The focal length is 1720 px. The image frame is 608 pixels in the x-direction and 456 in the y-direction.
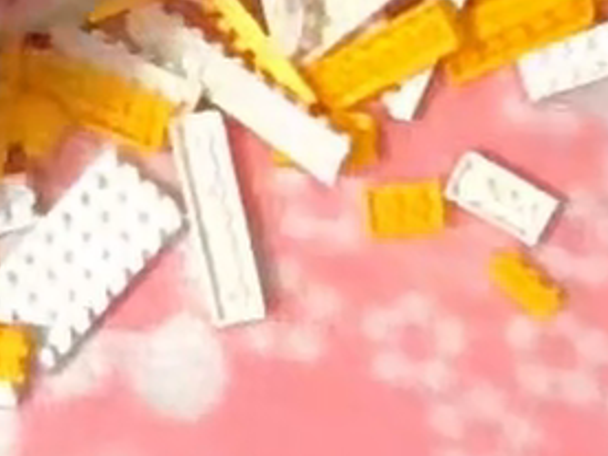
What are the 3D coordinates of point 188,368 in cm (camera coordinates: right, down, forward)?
(-1.8, 2.1, 26.0)

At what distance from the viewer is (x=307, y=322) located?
0.868ft

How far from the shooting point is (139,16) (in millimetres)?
260

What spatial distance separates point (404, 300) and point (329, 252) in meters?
0.014

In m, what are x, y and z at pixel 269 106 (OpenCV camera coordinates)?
(-0.005, -0.018, 0.259)

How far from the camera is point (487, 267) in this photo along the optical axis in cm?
26.7

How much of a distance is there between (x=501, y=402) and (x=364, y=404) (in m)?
0.021

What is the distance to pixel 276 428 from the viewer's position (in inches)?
10.28

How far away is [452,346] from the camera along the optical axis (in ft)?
0.873

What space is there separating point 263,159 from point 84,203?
29 mm

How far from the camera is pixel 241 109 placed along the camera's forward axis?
260 mm

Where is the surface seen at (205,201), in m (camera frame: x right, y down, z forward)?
(-0.015, -0.004, 0.260)

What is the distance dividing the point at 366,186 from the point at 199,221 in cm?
2.7

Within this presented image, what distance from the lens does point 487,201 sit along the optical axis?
266mm

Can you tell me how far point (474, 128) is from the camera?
27.0cm

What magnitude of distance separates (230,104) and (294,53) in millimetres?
12

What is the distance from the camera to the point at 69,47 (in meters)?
0.259

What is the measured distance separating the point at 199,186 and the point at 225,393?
32mm
